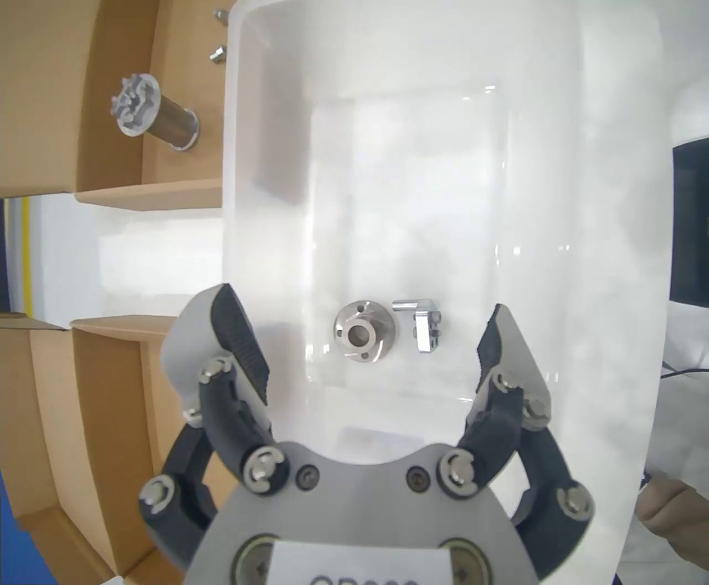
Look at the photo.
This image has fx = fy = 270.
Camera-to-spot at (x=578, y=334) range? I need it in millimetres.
The depth is 194 mm.
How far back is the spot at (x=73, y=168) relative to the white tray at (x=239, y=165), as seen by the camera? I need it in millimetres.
59 mm more distance.
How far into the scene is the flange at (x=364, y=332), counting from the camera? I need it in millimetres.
Around 219 mm.
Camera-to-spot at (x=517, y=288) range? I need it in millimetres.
It's roughly 204 mm from the lens.
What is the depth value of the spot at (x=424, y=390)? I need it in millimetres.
The depth is 226 mm.
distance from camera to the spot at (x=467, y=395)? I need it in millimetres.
It's about 217 mm away.
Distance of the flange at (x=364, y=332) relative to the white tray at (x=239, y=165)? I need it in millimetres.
About 152 mm.
